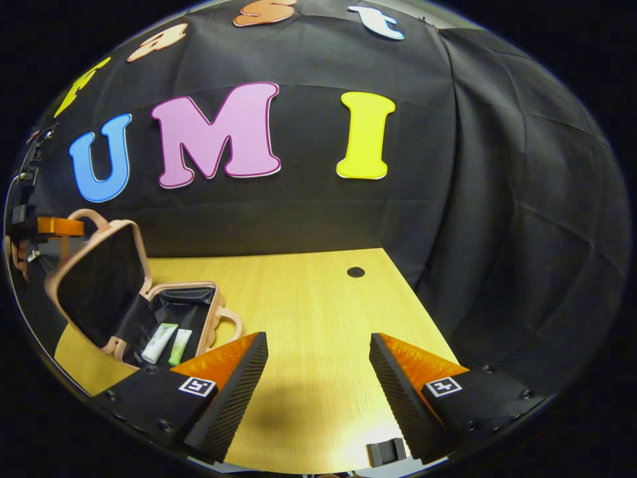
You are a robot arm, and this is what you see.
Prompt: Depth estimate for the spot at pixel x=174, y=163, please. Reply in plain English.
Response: From where the picture was taken, the spot at pixel x=174, y=163 is about 45.6 cm away.

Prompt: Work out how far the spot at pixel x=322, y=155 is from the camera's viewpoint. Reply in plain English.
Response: In this image, the depth of the spot at pixel x=322, y=155 is roughly 54.0 cm.

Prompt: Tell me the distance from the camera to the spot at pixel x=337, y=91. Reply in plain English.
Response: The estimated depth of the spot at pixel x=337, y=91 from the camera is 44.0 cm.

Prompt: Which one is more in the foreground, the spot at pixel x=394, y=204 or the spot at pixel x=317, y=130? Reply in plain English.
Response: Out of the spot at pixel x=394, y=204 and the spot at pixel x=317, y=130, closest to the camera is the spot at pixel x=317, y=130.

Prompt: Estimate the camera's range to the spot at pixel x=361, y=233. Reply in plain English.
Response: Relative to the camera, the spot at pixel x=361, y=233 sits at a depth of 71.6 cm.

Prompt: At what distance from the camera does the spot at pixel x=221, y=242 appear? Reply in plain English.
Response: From the lens, the spot at pixel x=221, y=242 is about 66.0 cm away.

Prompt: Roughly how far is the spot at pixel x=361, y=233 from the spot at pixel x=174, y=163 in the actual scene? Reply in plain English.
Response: Measured point to point, the spot at pixel x=361, y=233 and the spot at pixel x=174, y=163 are 64.0 cm apart.

